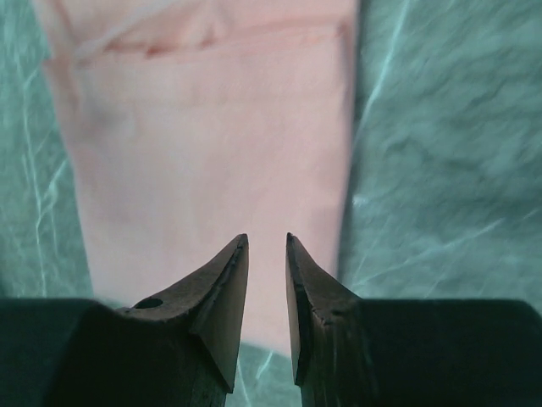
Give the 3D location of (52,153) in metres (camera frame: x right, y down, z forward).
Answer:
(-0.209, -0.045, 0.304)

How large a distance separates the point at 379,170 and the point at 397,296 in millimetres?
80

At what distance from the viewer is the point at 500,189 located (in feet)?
0.533

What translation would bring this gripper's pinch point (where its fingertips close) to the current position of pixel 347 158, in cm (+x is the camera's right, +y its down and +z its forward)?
(4.5, -4.3, 4.1)

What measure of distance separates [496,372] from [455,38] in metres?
0.164

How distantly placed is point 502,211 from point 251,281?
158mm

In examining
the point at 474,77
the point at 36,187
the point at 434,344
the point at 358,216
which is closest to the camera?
the point at 434,344

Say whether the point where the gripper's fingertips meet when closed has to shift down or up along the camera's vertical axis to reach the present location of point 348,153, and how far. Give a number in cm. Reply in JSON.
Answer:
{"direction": "up", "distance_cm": 4.6}

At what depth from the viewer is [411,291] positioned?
0.199 metres

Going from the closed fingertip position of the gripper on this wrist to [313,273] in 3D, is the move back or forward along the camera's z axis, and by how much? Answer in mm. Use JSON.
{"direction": "back", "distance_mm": 50}

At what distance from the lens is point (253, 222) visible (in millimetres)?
226

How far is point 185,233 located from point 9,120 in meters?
0.222

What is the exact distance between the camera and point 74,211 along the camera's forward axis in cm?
32.0

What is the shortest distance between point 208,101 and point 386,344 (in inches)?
8.00

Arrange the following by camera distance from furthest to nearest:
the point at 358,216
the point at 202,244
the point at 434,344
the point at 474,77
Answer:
the point at 202,244 → the point at 358,216 → the point at 474,77 → the point at 434,344

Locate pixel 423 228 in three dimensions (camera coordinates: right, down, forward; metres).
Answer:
(0.081, 0.015, 0.185)

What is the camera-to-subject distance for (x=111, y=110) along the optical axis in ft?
0.836

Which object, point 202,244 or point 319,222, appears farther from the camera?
point 202,244

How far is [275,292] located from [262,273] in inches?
0.65

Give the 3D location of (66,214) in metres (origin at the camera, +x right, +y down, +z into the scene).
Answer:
(-0.209, 0.012, 0.326)

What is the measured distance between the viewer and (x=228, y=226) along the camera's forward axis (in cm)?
23.5

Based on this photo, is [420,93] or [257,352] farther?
[257,352]

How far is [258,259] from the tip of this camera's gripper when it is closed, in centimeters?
8.5

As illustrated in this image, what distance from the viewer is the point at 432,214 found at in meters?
0.180

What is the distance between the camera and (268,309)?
23.9 centimetres

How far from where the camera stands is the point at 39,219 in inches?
13.79
